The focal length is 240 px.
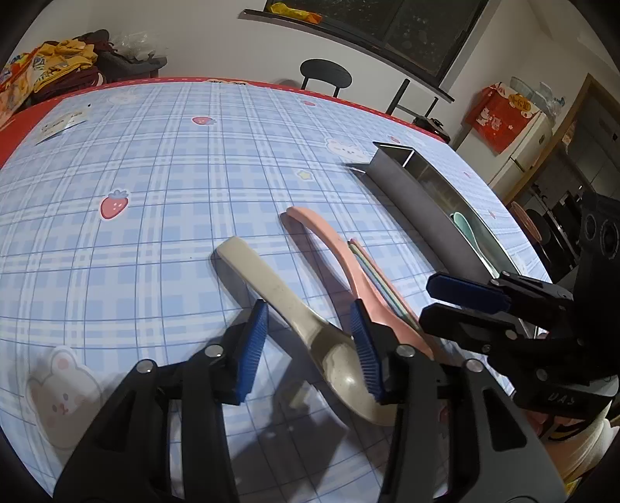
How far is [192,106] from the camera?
0.837 ft

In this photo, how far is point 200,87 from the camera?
12.00 inches

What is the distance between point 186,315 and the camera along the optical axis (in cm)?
11.3

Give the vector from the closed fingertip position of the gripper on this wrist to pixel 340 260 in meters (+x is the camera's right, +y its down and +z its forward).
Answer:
(0.020, -0.027, 0.020)

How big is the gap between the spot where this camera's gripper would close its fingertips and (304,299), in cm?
1.6

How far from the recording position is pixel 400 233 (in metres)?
0.23

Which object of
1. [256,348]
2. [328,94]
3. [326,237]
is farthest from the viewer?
[328,94]

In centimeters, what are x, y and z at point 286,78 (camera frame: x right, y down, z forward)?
(-11.9, -87.8, 100.4)

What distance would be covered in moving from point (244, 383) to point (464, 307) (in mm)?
136

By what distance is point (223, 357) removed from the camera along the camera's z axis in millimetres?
73

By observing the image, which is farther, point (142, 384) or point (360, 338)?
point (360, 338)

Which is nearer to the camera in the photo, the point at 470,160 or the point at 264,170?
the point at 264,170

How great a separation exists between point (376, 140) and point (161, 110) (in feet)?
1.13

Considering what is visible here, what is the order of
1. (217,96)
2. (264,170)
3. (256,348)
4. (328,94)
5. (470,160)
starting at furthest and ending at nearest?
(470,160) > (328,94) > (217,96) > (264,170) > (256,348)

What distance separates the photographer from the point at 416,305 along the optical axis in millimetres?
175

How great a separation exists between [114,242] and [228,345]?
111mm

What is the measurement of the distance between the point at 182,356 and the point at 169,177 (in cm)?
14.2

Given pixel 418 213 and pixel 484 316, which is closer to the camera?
pixel 484 316

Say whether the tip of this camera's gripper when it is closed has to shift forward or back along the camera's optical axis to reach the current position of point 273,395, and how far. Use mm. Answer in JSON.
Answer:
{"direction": "back", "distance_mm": 26}

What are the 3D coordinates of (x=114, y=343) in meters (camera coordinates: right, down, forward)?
(-0.102, 0.050, 0.086)

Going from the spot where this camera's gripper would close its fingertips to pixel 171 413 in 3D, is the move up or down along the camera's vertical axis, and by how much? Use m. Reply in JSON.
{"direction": "down", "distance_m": 0.044}

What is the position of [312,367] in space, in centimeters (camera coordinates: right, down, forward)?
(0.2, 6.6, 12.1)

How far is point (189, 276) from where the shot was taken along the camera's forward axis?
0.13 meters

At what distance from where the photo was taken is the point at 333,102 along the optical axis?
1.484 feet

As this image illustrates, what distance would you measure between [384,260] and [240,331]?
139 mm

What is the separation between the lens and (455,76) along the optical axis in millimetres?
1201

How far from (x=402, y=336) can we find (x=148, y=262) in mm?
164
